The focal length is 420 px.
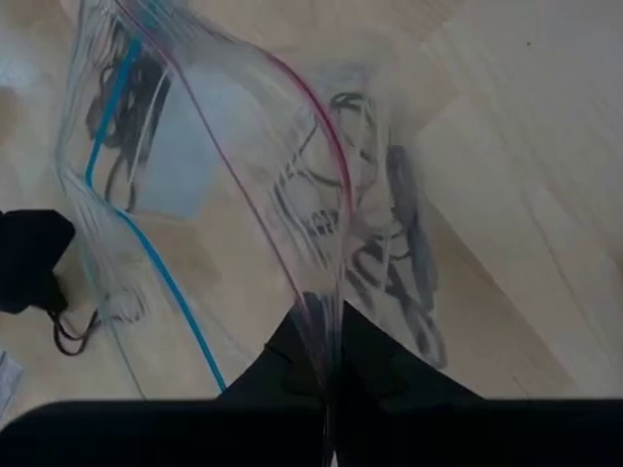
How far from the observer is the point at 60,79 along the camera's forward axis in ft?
1.09

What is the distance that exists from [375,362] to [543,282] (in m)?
0.16

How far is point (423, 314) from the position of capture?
21.5 cm

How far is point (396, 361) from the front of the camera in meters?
0.07

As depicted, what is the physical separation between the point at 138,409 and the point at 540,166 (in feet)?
0.68

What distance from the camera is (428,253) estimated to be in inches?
8.47

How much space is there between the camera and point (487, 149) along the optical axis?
8.09 inches

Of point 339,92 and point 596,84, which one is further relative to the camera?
point 339,92

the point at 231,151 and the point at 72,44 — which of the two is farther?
the point at 72,44

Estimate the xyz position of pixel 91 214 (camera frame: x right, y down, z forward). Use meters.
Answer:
(-0.171, -0.015, 0.315)

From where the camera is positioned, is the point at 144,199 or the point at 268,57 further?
the point at 144,199

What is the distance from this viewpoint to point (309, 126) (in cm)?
23.9

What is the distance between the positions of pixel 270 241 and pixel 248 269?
2.3 cm

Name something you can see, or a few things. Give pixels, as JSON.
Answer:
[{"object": "clear zip bag", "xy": [260, 169]}]

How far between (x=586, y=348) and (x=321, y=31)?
208 millimetres

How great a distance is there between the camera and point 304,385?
61mm

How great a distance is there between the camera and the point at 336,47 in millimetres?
237

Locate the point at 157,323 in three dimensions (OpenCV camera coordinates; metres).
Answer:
(-0.108, 0.063, 0.288)
